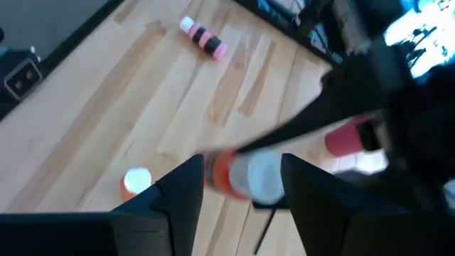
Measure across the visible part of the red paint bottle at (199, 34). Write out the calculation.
True size ≈ 10.2 cm
Opposite edges: (181, 21), (224, 53)
Size in the image = √((224 - 181)² + (53 - 21)²) = 54 px
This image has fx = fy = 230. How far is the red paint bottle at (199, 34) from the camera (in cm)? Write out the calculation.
Depth = focal length · true size / size in the image = 230 · 10.2 / 54 = 43.4 cm
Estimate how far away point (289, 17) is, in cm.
59.1
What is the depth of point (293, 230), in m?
0.40
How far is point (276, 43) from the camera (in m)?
0.57
